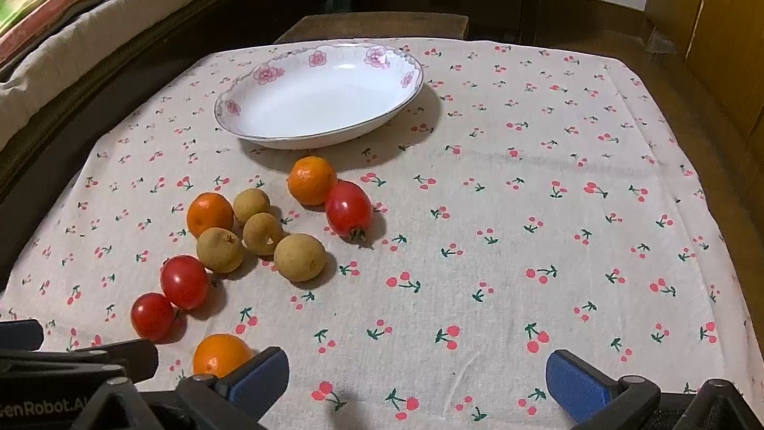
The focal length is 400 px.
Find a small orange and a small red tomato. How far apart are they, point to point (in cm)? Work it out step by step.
Small orange: at (311, 179), depth: about 24.6 cm
Small red tomato: at (184, 280), depth: about 19.6 cm
Gap in the image plane: about 9.0 cm
Depth gap = 24.6 - 19.6 = 5.0 cm
Distance = sqrt(gap in the image plane^2 + depth gap^2) = sqrt(9.0^2 + 5.0^2) = 10.3 cm
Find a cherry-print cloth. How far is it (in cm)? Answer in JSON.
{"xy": [541, 213], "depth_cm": 25.3}
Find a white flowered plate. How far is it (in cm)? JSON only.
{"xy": [323, 95], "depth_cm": 34.6}
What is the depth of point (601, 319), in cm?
20.4
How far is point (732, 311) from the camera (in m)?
0.196
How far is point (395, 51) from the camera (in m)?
0.346
